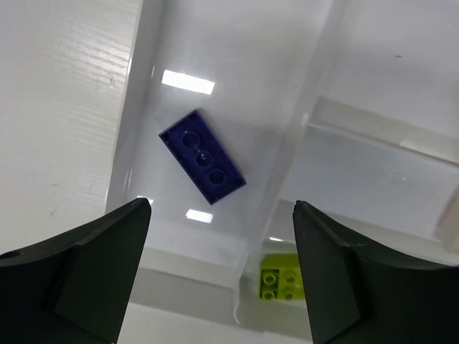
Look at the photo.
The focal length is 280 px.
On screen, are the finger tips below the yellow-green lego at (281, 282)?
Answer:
No
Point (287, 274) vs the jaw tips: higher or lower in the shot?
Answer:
Lower
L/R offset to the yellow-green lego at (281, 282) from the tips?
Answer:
Right: 0.047 metres
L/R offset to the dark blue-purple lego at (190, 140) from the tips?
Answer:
Left: 0.022 metres
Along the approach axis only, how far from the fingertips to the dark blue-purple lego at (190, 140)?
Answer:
0.061 metres
